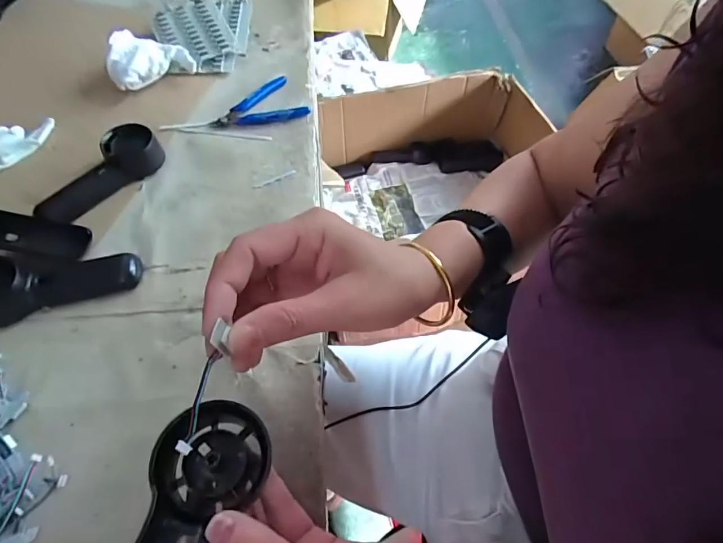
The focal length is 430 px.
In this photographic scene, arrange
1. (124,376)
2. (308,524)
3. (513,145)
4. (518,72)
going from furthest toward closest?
(518,72) → (513,145) → (124,376) → (308,524)

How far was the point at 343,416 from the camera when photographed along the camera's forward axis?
0.502 m

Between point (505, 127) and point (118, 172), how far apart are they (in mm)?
836

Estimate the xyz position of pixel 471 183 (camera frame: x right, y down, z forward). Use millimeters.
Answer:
(255, -204, 997)

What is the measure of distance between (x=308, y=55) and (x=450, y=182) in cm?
47.8

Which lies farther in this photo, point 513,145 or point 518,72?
point 518,72

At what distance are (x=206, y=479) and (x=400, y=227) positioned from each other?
28.98 inches

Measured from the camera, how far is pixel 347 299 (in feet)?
0.771

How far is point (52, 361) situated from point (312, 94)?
1.410 ft

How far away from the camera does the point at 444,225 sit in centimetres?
32.1

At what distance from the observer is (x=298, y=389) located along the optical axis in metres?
0.365

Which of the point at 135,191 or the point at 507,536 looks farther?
the point at 135,191

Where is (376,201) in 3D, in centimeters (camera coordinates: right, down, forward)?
(3.4, -15.8, 96.6)

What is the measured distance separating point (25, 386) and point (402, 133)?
2.831 ft

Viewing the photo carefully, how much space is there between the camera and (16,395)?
1.166 ft

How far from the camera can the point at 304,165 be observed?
1.663 feet

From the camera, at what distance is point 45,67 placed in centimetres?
62.4

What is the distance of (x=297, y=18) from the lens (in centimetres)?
67.3

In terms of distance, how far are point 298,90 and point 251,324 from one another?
453 millimetres

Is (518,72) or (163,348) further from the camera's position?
(518,72)

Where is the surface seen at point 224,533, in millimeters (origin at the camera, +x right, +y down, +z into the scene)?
(-66, 126, 207)

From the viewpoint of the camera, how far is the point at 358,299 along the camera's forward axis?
0.237 meters

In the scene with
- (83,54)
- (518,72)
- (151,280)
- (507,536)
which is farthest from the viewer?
(518,72)
